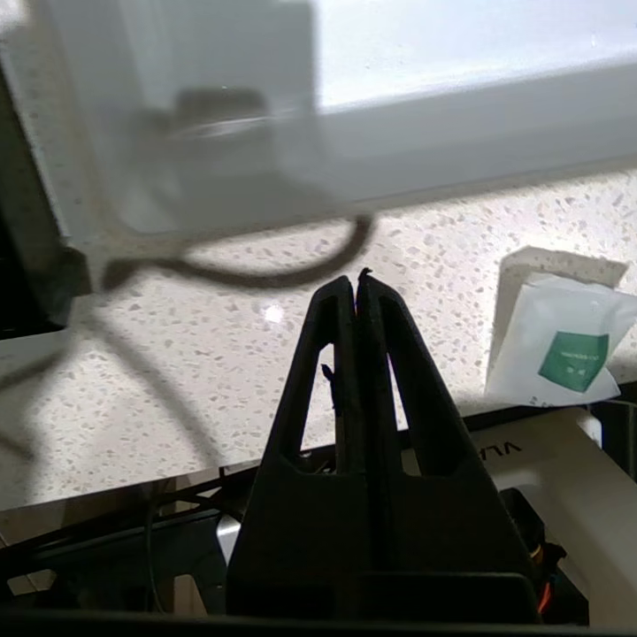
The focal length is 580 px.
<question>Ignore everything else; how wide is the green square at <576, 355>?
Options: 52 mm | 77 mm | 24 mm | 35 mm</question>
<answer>24 mm</answer>
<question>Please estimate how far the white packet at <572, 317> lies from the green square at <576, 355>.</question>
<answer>17 mm.</answer>
